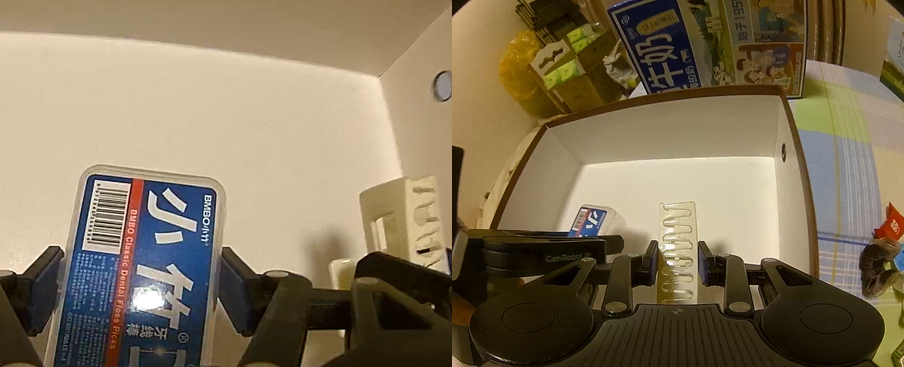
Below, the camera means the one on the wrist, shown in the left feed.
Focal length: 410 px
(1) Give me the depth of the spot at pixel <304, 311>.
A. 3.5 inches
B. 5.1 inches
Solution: A
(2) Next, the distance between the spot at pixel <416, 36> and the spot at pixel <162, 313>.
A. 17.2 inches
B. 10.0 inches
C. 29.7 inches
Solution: B
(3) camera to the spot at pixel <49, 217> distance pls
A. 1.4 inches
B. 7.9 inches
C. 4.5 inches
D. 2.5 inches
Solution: B
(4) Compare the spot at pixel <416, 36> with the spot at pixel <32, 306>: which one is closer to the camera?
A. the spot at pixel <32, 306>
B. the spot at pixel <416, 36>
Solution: A
